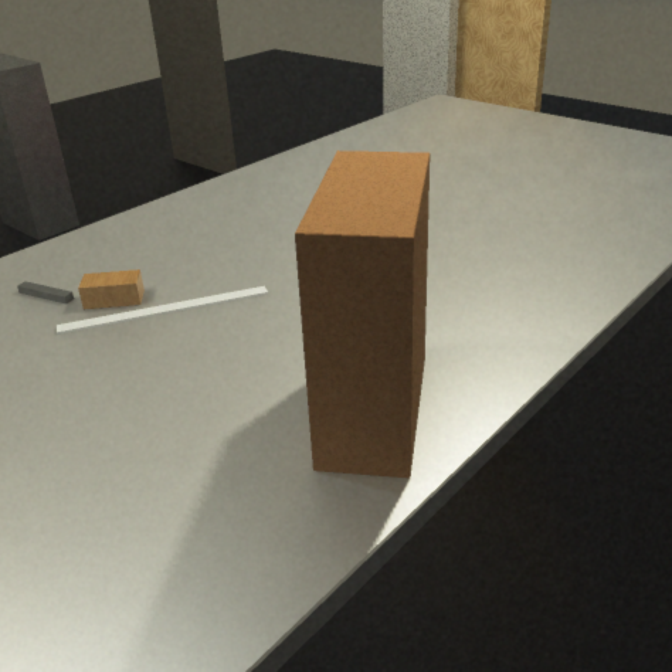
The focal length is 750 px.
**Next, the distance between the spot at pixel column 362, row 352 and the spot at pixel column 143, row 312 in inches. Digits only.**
17.0

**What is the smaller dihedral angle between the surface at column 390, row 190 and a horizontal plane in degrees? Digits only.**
0

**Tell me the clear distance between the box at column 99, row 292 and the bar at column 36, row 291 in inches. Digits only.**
0.7

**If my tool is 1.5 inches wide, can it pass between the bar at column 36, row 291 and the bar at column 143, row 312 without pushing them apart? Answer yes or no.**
Yes

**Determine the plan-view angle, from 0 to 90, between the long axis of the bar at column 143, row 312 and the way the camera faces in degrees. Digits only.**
73

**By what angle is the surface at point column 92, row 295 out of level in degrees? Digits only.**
90

